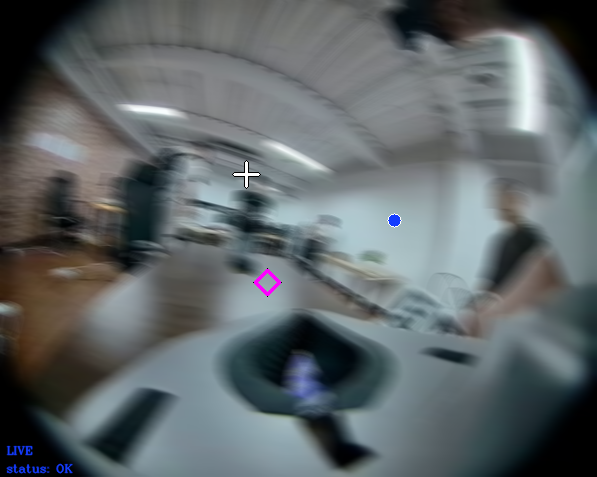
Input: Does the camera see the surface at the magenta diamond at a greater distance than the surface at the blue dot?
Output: no
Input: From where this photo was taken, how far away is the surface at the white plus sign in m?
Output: 4.85
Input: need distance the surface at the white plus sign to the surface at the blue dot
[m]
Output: 4.98
